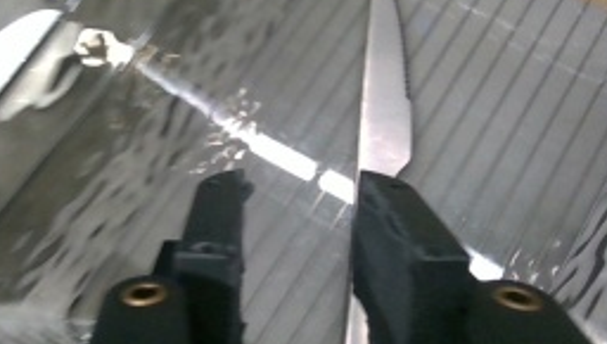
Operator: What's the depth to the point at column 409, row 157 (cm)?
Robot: 21.3cm
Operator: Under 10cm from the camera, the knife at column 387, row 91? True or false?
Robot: False
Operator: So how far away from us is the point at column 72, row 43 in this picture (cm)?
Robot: 15.5cm
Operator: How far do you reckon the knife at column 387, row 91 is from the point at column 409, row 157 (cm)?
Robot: 3.0cm
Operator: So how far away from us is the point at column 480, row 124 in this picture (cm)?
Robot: 22.1cm
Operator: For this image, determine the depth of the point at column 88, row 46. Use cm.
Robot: 16.0cm
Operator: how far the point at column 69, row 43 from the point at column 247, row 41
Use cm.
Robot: 8.9cm
